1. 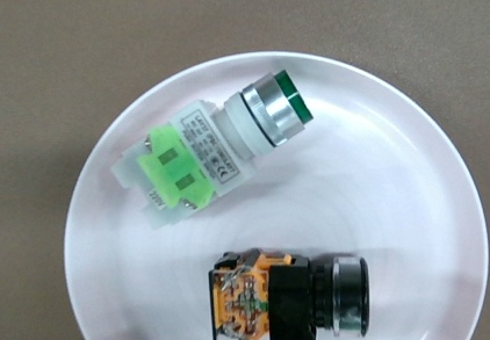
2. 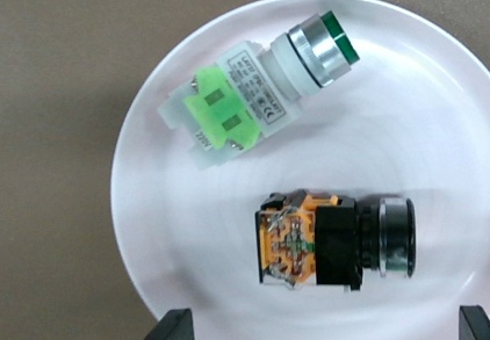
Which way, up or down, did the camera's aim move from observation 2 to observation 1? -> Up.
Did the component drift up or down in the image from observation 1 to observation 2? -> Up.
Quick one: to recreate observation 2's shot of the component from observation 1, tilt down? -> Yes.
